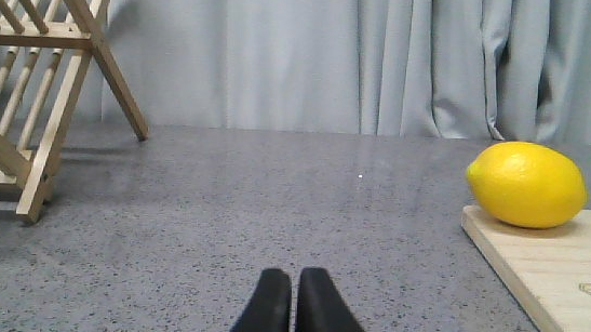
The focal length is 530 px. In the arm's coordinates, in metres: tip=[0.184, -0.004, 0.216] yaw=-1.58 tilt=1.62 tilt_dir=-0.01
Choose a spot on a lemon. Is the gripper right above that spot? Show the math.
Lemon: pixel (524, 182)
Spot straight below the gripper: below the picture
Offset right in the picture: about 0.163 m
Offset up in the picture: about 0.242 m
Picture right, in the arm's axes = (cos(yaw), sin(yaw)) = (cos(-1.58), sin(-1.58)) = (-0.009, -1.000)
Picture up, in the arm's axes = (-sin(yaw), cos(yaw)) = (1.000, -0.009)
Move = offset right * picture right + offset up * picture up = 0.163 * (-0.009, -1.000) + 0.242 * (1.000, -0.009) = (0.241, -0.165) m
Target = tip + move = (0.184, -0.004) + (0.241, -0.165) = (0.425, -0.169) m
Length of the move = sqrt(0.241^2 + (-0.165)^2) = 0.292 m
Lined up (within 0.02 m)? 0.292 >= 0.02, so no
